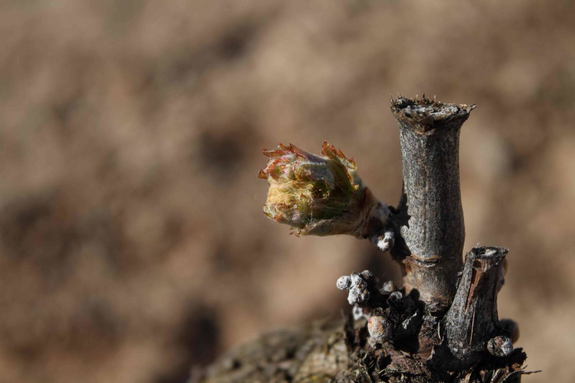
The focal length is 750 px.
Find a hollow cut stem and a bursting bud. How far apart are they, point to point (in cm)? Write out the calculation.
Hollow cut stem: at (430, 198), depth ≈ 11.2 cm
Bursting bud: at (318, 193), depth ≈ 11.0 cm
Gap in the image plane ≈ 1.7 cm
Depth gap = 11.2 - 11.0 = 0.2 cm
Total distance = sqrt(gap in the image plane^2 + depth gap^2) = sqrt(1.7^2 + 0.2^2) = 1.7 cm
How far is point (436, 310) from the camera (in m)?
0.12
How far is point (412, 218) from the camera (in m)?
0.12
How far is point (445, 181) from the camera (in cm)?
11.1
